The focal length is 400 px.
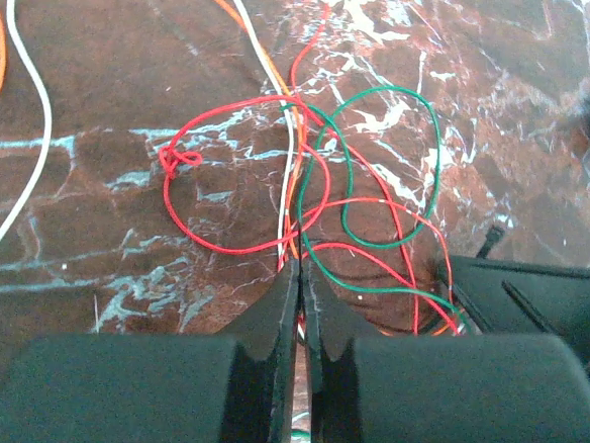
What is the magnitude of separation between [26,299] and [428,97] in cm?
22.9

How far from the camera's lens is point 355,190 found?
20.8 cm

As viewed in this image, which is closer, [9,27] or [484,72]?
[9,27]

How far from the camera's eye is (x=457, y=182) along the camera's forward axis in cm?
24.0

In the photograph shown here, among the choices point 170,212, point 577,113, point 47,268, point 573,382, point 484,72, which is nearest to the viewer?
point 573,382

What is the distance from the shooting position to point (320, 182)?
0.657 feet

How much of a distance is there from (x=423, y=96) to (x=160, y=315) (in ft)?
0.63

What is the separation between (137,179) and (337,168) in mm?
97

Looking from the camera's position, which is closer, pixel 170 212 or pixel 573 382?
pixel 573 382

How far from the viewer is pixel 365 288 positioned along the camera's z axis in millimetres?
200

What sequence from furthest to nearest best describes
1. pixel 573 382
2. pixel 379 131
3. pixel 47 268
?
pixel 379 131 → pixel 47 268 → pixel 573 382

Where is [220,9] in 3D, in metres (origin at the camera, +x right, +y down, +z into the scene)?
(-0.036, -0.103, 0.192)

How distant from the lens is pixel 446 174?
0.24m

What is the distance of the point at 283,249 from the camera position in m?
0.19

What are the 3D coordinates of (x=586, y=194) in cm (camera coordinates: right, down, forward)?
(22.3, -2.0, 29.5)

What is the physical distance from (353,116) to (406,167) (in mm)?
43

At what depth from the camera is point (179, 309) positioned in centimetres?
16.4

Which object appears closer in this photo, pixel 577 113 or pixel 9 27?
pixel 9 27

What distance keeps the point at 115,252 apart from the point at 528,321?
184mm

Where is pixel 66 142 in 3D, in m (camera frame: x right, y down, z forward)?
(-0.090, -0.031, 0.156)

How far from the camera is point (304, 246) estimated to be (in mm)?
190

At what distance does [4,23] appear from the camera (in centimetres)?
15.3

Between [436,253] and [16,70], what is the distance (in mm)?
216
